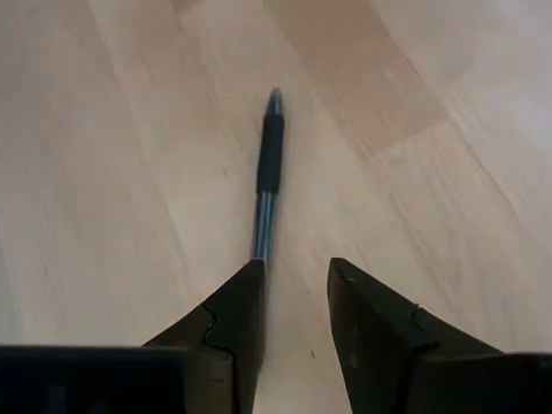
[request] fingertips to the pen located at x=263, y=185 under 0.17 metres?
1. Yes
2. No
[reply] 1
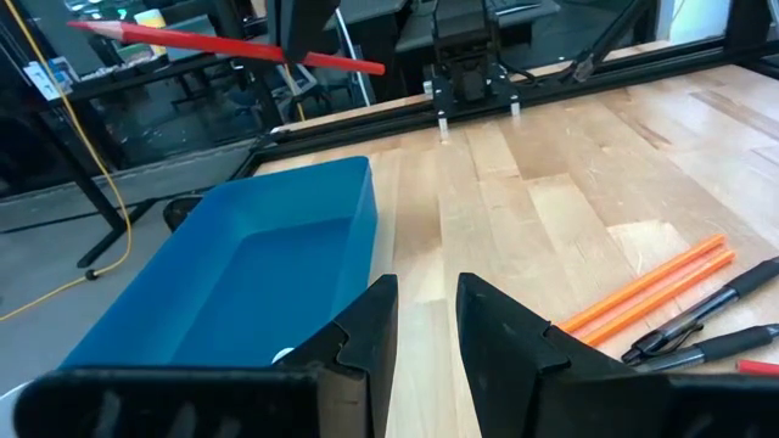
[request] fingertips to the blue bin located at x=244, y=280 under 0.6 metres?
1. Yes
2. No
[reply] 1
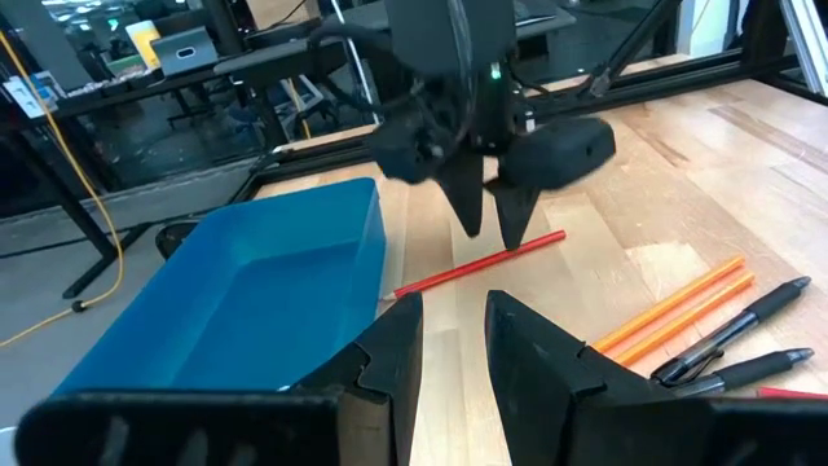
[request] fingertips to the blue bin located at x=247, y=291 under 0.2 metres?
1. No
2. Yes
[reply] 1
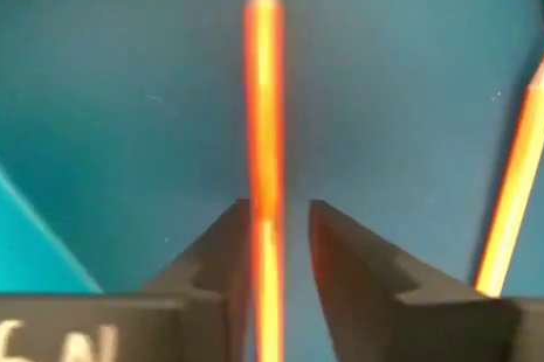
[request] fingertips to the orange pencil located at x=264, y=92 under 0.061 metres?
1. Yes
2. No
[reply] 1
